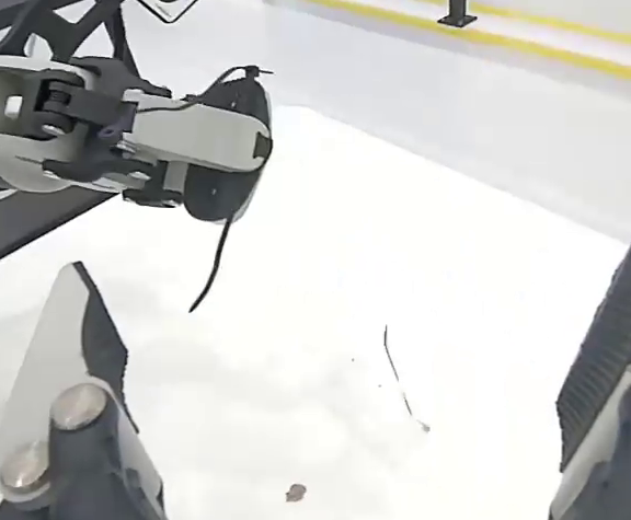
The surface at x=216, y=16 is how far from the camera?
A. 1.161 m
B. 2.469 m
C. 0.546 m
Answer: B.
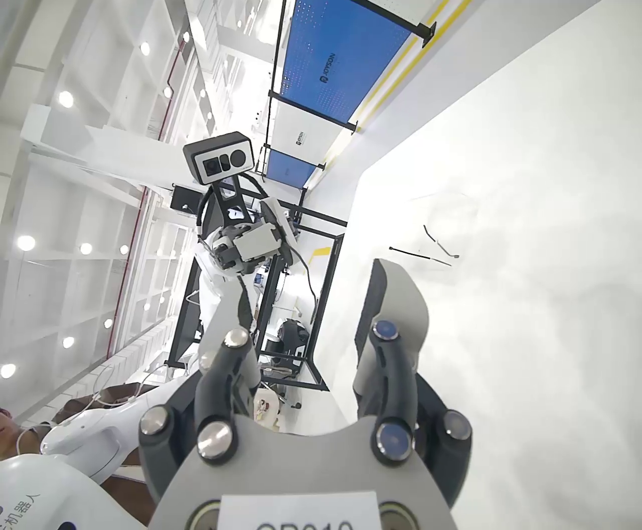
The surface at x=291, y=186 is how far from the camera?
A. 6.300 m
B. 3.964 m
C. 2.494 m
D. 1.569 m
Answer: B.
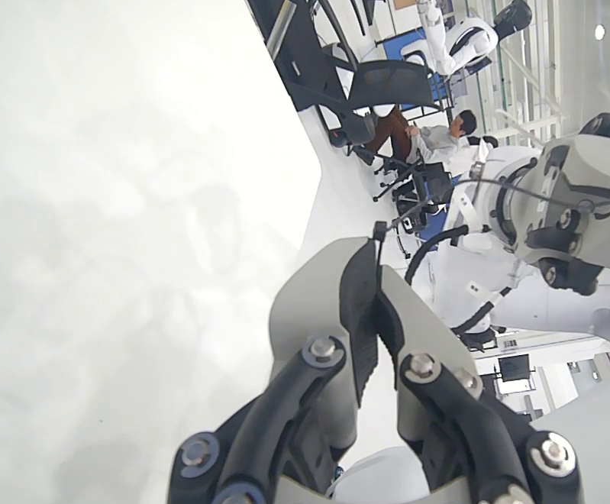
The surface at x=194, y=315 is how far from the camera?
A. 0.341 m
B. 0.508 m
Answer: A.
